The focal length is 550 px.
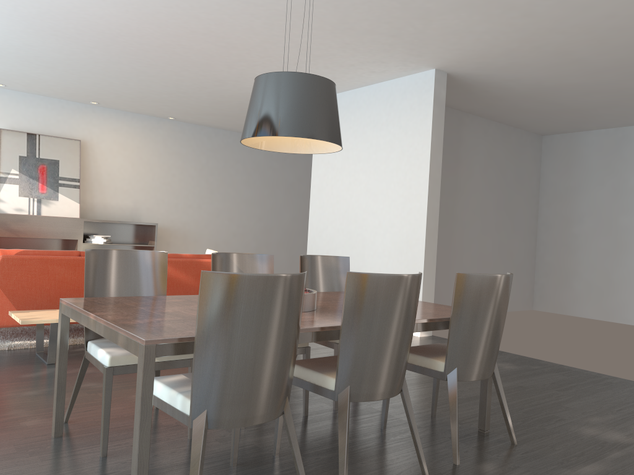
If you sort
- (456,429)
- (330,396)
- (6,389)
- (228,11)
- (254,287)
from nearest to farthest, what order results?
(254,287), (330,396), (456,429), (6,389), (228,11)

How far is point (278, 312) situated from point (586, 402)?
3090 mm

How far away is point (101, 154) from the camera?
9.66 meters

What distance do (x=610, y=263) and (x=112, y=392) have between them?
318 inches

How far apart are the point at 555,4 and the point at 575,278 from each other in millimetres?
5973

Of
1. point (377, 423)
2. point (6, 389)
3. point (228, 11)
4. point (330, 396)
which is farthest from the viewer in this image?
point (228, 11)

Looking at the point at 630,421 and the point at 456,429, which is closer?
the point at 456,429

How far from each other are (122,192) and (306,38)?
557 centimetres

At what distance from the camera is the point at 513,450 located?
9.87ft

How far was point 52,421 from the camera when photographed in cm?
304

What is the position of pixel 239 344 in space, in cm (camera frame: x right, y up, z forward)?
(-28, -40, 198)

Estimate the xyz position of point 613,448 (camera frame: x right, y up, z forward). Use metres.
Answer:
(1.69, -1.23, 3.14)

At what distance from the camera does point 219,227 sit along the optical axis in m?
11.2

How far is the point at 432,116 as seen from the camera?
6.42 m

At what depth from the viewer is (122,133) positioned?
32.4 ft

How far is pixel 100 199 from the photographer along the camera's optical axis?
967 centimetres

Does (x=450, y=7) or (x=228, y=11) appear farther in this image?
(x=228, y=11)

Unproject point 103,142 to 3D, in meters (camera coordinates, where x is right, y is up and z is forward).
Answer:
(-3.77, 1.59, 9.67)

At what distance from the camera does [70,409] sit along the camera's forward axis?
302 cm

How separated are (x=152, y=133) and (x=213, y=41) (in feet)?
15.5

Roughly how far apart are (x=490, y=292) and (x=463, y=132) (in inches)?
238

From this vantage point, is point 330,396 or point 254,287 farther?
point 330,396

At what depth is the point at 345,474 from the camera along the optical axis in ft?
7.65
